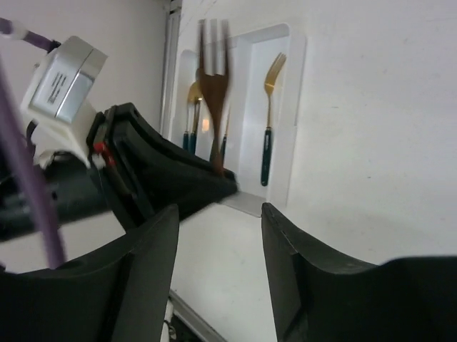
Q: how much left or right till im lined up with the fork near column 272, row 75
A: 7.0 cm right to line up with the fork near column 272, row 75.
Q: How far must I push the gripper forward so the fingertips line up with the dark green handle near column 268, row 135?
A: 23.2 cm ahead.
Q: Please report the left/right offset of the dark green handle near column 268, row 135 from the gripper.
A: Roughly 6.4 cm right for the dark green handle near column 268, row 135.
Q: Question for the scene: gripper goes 10 cm ahead in its facing direction — is the fork near column 272, row 75 still beyond it? True or false?
A: true
